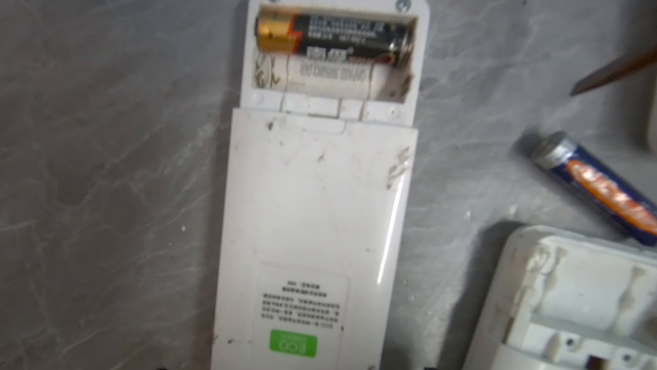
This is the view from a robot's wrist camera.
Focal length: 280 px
Query: If the image were mirrored left-to-right, which side would the black-and-gold battery at (330, 38) be on relative to the blue battery at (559, 155), left or right? Return JSON.
Result: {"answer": "right"}
Query: If a robot asked for the leftmost of the black-and-gold battery at (330, 38) and the blue battery at (559, 155) picked the black-and-gold battery at (330, 38), did it make a mistake? Return JSON.
Result: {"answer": "no"}
